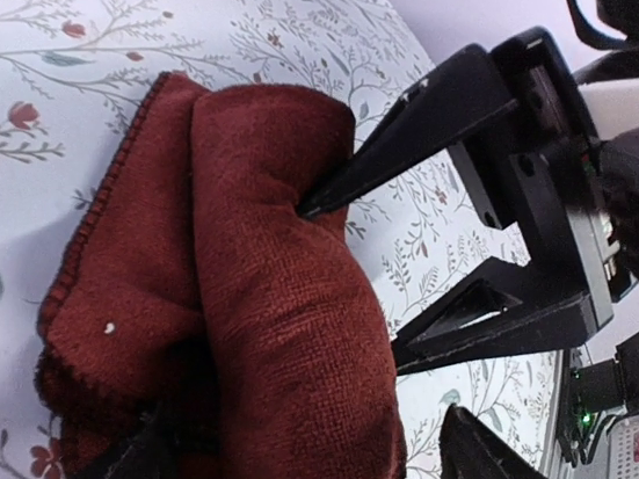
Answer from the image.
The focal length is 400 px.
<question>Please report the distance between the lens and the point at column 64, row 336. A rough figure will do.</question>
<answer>8 centimeters.</answer>
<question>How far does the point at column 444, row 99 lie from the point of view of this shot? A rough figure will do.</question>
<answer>10 centimeters.</answer>
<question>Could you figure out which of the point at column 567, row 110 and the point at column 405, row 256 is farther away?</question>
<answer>The point at column 405, row 256.</answer>
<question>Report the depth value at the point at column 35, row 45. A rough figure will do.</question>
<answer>11 centimeters.</answer>
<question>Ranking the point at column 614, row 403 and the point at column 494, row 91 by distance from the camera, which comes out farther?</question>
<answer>The point at column 614, row 403.</answer>
